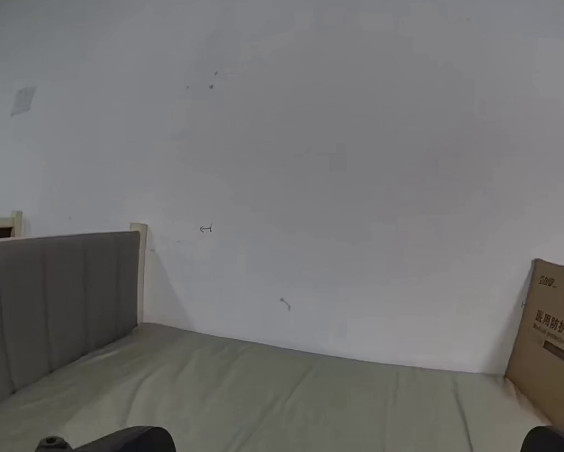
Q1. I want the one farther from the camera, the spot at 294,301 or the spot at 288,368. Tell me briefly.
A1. The farther one is the spot at 294,301.

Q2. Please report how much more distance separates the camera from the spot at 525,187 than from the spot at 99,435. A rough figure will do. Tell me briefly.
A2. 46 cm.

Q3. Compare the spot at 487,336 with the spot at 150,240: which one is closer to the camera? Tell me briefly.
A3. Going with the spot at 487,336.

